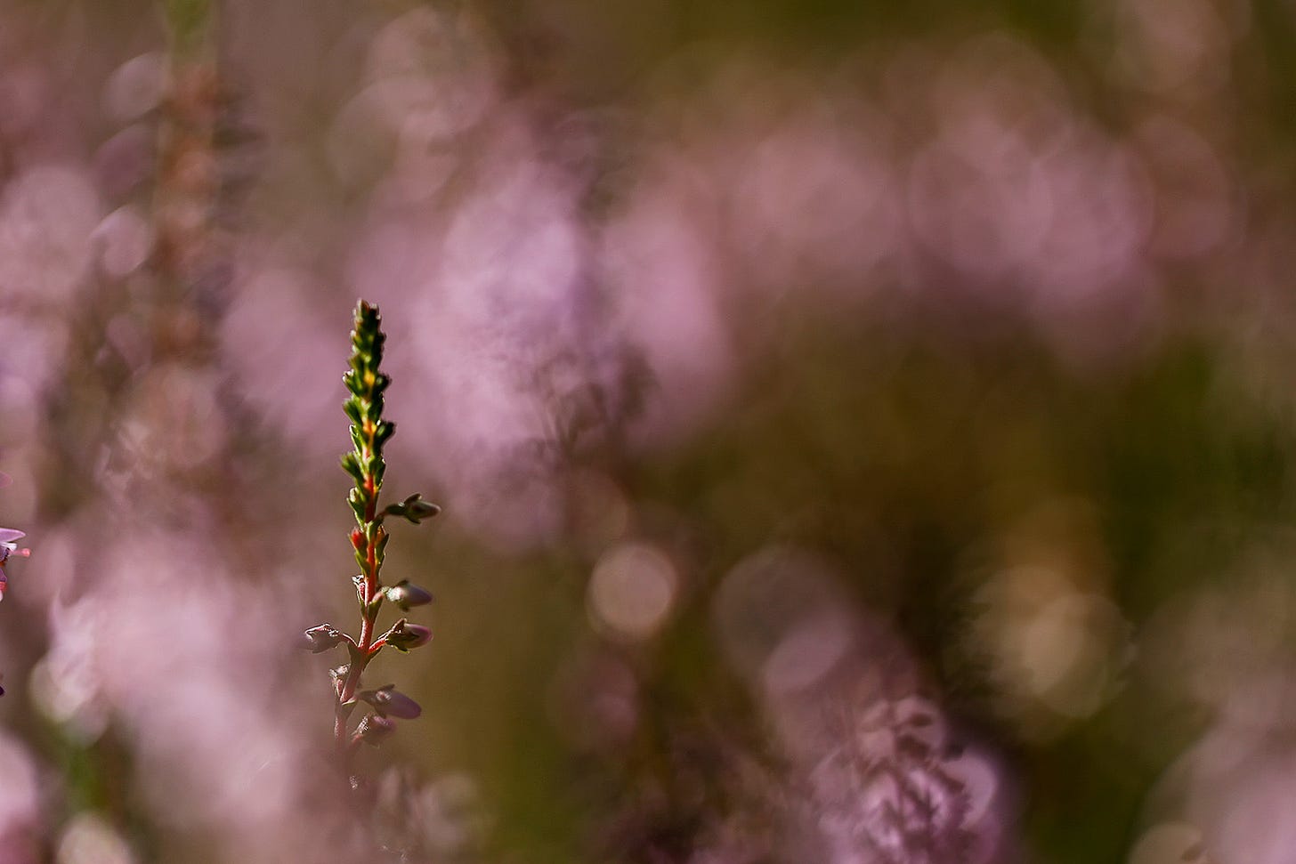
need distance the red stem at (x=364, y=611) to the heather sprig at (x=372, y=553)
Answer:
roughly 0.2 inches
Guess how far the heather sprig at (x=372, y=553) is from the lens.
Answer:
roughly 7.0 inches
